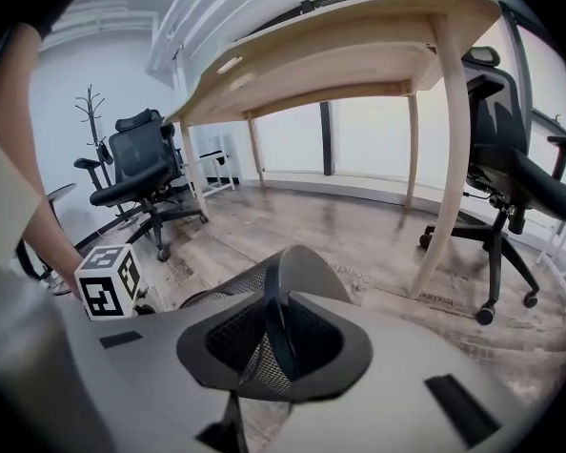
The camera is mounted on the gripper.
| camera proximity the point at <274, 127> vs the point at <216, 230> | The point at <216, 230>. |
| camera proximity the point at <260, 235> vs the point at <362, 146> | The point at <260, 235>. |
| camera proximity the point at <262, 240> vs the point at <231, 188> | The point at <262, 240>. |
